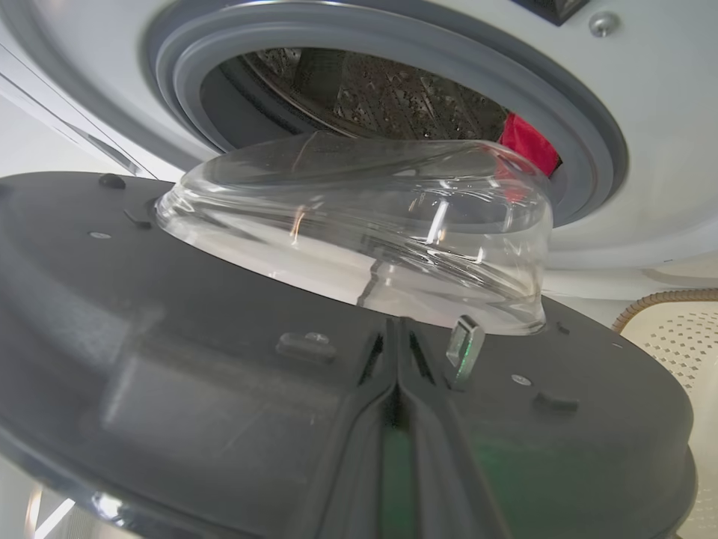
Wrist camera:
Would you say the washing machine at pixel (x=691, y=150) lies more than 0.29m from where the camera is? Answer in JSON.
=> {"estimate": false}
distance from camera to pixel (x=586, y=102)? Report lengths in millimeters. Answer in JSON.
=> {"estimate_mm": 145}
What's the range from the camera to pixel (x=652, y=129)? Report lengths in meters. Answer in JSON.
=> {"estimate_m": 0.150}
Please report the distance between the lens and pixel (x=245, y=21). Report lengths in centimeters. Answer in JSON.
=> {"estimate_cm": 16.5}
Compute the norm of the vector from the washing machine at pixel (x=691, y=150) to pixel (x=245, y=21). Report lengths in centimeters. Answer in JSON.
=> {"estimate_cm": 21.5}
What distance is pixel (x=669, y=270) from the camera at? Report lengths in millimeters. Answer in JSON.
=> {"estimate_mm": 323}
